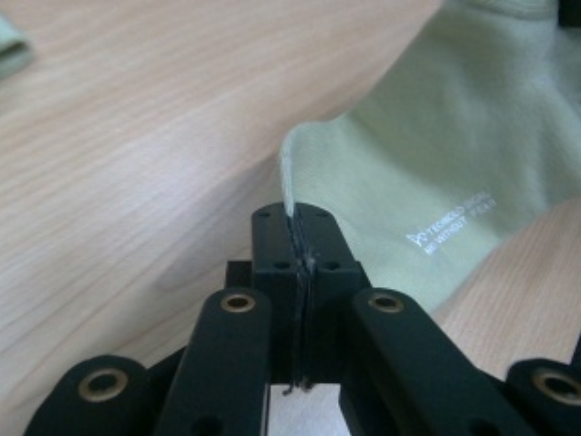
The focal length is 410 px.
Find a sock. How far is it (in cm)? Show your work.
Location: (474, 140)
Edges: (406, 52), (540, 211)
Size in the image = √((540 − 406)² + (211 − 52)²) = 208 px
True size ≈ 8.0 cm
Depth = focal length × true size ÷ size in the image = 410 × 8.0 ÷ 208 = 15.8 cm
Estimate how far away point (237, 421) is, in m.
0.05
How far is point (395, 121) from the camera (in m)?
0.16
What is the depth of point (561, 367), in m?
0.06
